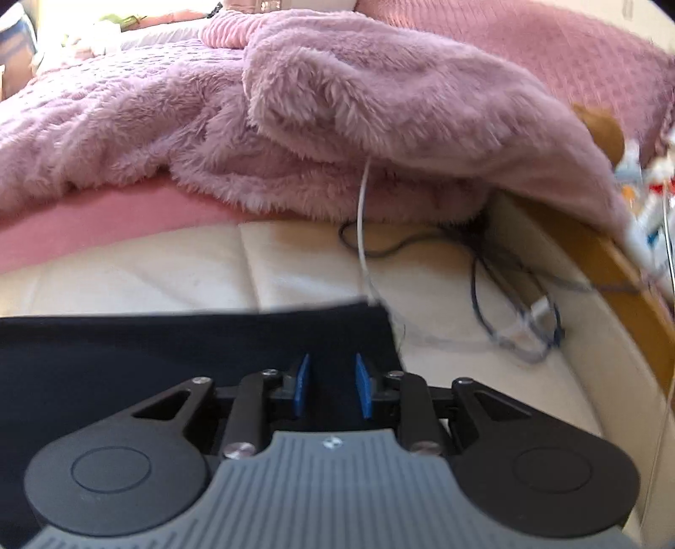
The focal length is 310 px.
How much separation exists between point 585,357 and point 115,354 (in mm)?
315

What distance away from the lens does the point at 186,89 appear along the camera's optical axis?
0.693 ft

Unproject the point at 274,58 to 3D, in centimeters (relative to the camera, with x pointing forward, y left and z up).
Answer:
(14.6, 3.5, 12.9)

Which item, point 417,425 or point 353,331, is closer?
point 417,425

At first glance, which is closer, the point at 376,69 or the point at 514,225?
the point at 376,69

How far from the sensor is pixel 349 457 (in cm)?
5.4

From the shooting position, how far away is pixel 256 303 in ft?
0.636

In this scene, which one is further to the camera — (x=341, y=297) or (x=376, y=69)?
(x=341, y=297)

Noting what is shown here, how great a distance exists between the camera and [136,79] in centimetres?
21.1

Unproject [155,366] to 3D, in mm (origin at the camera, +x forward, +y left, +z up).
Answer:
(135, 90, -42)

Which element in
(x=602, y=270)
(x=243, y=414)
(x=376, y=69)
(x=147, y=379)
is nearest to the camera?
(x=243, y=414)

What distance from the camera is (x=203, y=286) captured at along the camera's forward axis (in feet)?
0.647

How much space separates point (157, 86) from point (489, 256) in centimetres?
34.2

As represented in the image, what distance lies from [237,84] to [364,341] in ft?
0.720

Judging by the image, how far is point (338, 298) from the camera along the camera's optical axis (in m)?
0.206

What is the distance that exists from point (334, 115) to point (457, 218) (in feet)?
0.553

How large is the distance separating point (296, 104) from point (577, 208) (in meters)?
0.203

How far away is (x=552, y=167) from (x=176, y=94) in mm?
298

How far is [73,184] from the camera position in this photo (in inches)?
9.35

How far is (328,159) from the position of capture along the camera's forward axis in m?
0.191

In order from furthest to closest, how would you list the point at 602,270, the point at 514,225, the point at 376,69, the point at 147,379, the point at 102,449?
the point at 514,225 > the point at 602,270 > the point at 376,69 > the point at 147,379 > the point at 102,449

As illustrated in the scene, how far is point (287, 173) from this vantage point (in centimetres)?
23.1

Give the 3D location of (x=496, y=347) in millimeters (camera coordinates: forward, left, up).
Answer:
(195, -113, -45)
